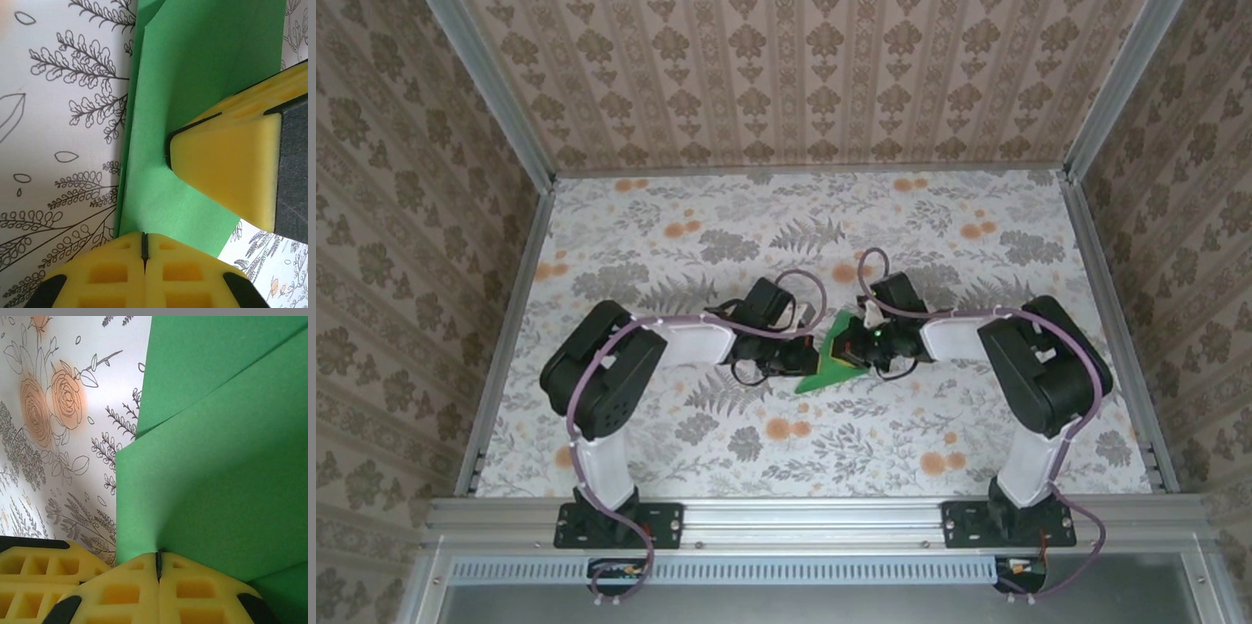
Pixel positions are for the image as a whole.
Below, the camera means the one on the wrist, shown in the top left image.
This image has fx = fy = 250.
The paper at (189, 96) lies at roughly 10 cm from the camera.
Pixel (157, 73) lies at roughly 9 cm from the camera.
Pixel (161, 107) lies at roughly 9 cm from the camera.
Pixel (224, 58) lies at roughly 11 cm from the camera.
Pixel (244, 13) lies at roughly 11 cm from the camera.
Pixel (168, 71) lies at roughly 9 cm from the camera.
